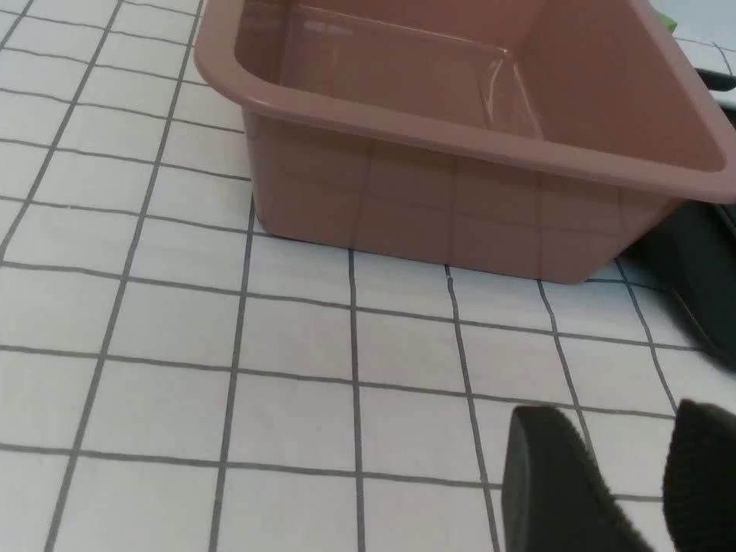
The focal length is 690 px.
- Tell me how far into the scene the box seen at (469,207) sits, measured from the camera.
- 287 millimeters
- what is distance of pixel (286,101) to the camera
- 238 millimeters
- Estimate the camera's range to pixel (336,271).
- 317 millimeters
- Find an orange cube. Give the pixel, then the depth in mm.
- I don't see any orange cube in this image.
